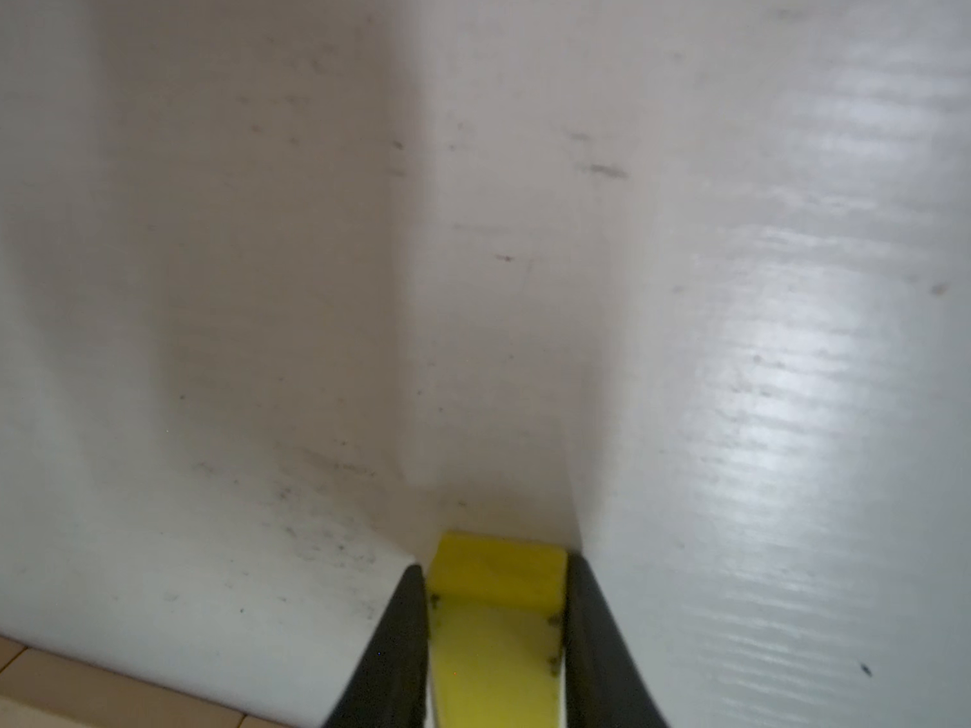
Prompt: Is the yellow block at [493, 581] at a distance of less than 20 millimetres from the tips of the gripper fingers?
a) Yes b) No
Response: a) Yes

